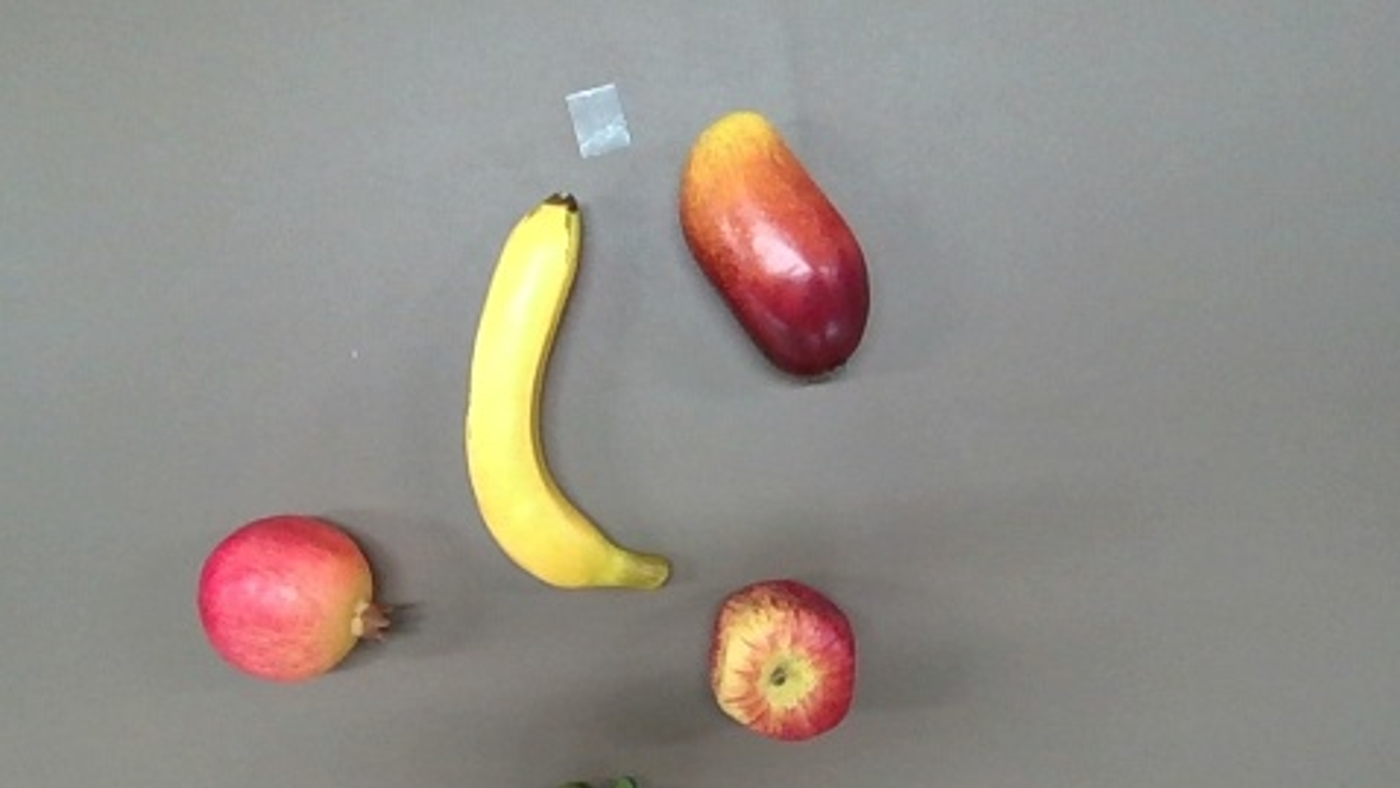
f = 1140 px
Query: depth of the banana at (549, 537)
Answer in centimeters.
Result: 53.0 cm
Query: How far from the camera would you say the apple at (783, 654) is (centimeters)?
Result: 50.2 cm
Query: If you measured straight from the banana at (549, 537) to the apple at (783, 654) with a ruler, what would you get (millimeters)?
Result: 121 mm
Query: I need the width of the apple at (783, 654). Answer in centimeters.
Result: 6.4 cm
